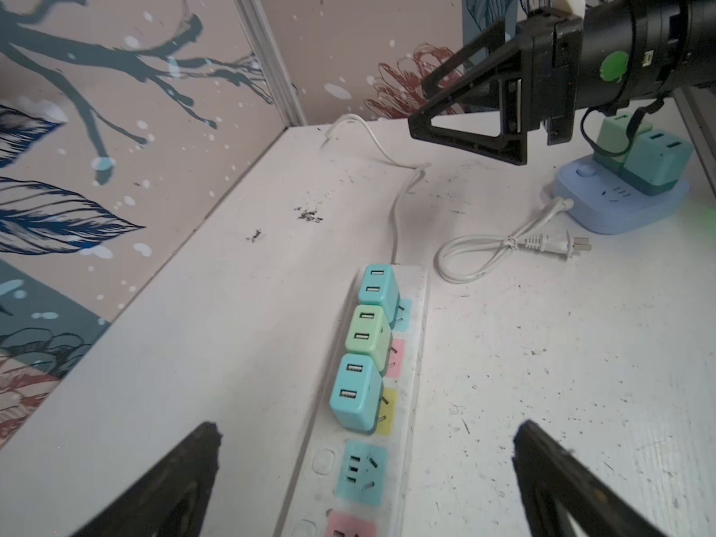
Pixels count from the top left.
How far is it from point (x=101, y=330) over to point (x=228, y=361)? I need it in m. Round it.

Roughly 0.28 m.

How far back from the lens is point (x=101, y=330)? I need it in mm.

482 mm, roughly.

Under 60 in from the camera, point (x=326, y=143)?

yes

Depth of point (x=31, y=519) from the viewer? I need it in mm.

Looks like 305 mm.

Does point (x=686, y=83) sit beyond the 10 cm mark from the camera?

yes

